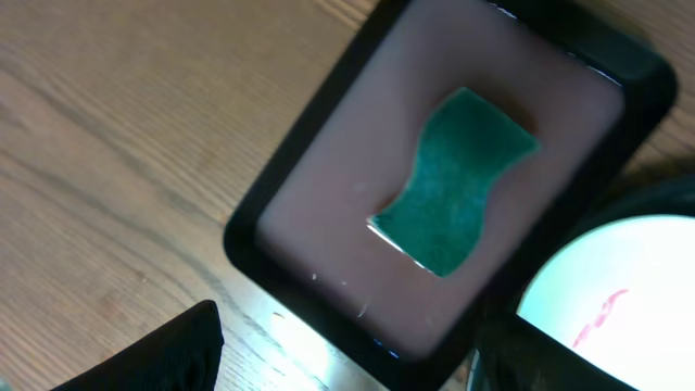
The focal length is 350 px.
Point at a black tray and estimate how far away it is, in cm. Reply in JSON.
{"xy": [556, 20], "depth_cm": 23.5}
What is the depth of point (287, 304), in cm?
24.8
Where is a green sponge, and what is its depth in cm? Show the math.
Location: (474, 142)
Endpoints: (406, 253), (498, 110)
Apparent size = √((498 - 406)² + (253 - 110)²) = 170 px
Physical size ≈ 11.5 cm
Depth = focal length × physical size / apparent size = 350 × 11.5 / 170 = 23.7 cm
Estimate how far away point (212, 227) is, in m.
0.299
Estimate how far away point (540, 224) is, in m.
0.256
